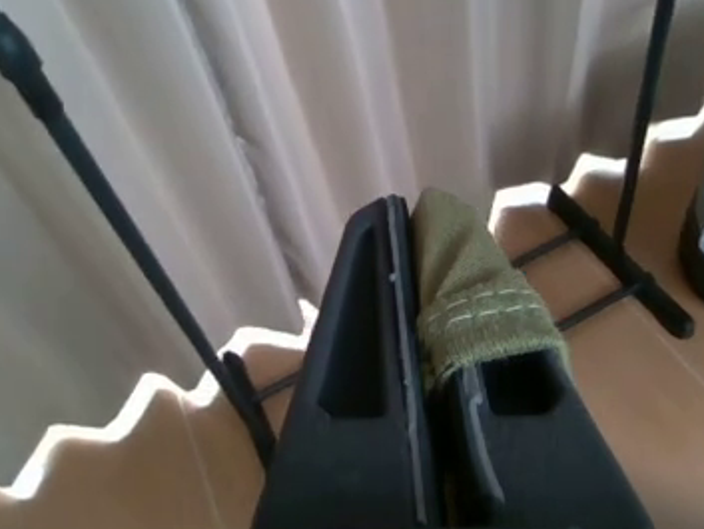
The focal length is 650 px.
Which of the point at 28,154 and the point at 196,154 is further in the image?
the point at 196,154

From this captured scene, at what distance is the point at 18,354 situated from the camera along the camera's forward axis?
3.366ft

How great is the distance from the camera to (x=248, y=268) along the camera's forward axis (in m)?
1.104

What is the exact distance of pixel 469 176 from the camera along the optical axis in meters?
1.186

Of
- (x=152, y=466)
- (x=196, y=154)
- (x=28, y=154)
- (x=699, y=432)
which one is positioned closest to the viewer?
(x=28, y=154)

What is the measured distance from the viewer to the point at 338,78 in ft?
2.990

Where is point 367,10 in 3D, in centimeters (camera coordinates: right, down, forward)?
(2.2, -35.4, 89.7)

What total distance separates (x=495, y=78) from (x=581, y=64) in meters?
0.150

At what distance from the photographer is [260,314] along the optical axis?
1.221 m

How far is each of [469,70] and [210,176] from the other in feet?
1.387

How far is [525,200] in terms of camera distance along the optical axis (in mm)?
1382

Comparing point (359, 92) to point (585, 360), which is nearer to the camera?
point (359, 92)

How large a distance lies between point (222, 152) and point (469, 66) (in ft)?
1.303

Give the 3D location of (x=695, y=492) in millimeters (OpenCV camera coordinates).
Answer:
(526, 349, 996)

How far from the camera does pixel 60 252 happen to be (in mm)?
925

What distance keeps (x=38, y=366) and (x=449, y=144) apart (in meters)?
0.775

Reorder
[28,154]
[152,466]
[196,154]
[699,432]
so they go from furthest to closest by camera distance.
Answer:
[152,466] → [699,432] → [196,154] → [28,154]

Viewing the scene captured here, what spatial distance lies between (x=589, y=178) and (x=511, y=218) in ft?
0.647

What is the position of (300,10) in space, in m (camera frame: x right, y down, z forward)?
(-0.066, -0.327, 0.830)

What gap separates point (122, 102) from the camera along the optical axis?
842 mm

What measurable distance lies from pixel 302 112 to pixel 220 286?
0.364 metres

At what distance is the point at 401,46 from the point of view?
98.3cm

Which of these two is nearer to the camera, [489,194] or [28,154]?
[28,154]
